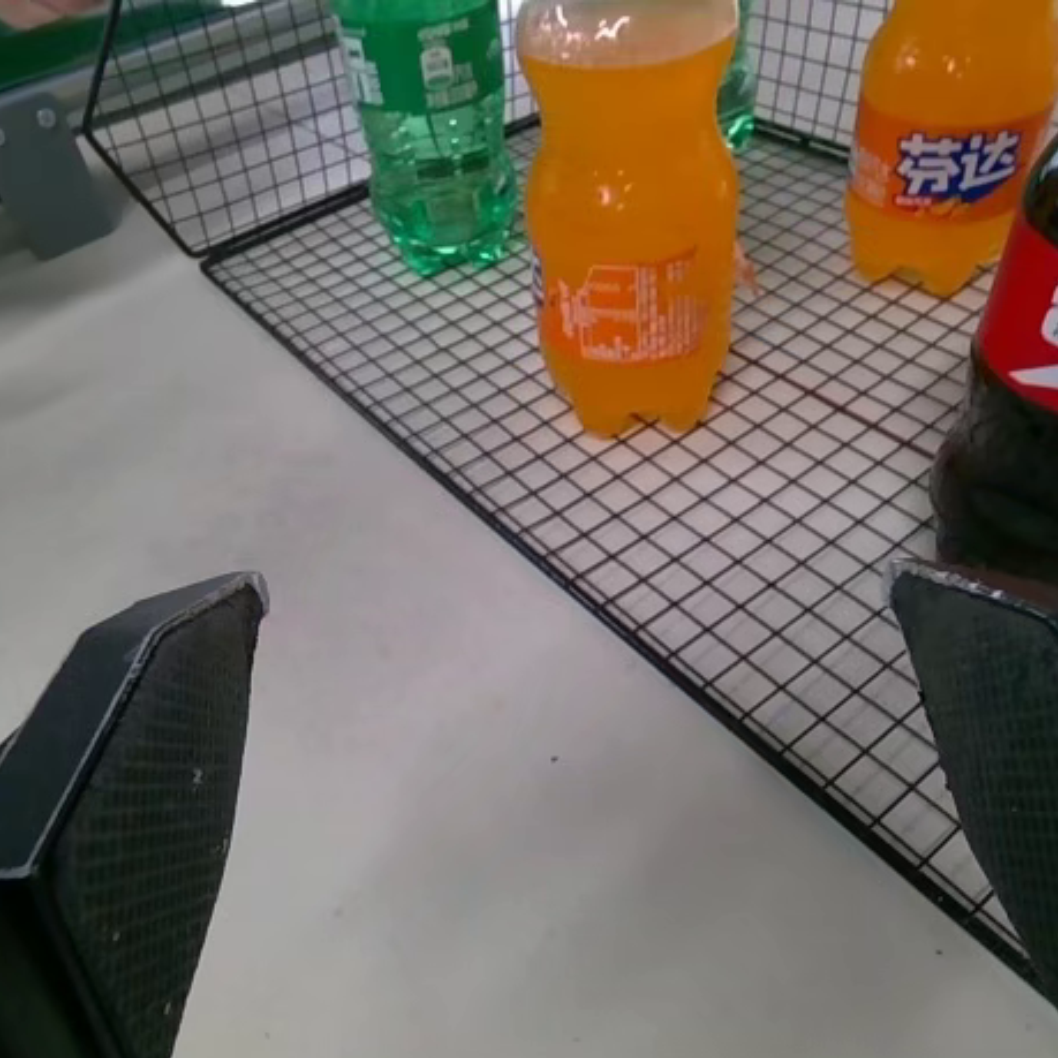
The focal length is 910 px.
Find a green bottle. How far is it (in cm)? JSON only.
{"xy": [425, 58], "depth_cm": 31.7}
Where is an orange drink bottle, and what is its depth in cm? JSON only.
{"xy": [635, 185], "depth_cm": 23.6}
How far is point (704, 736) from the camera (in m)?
0.215
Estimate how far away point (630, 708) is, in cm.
22.3
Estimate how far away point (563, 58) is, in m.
0.223
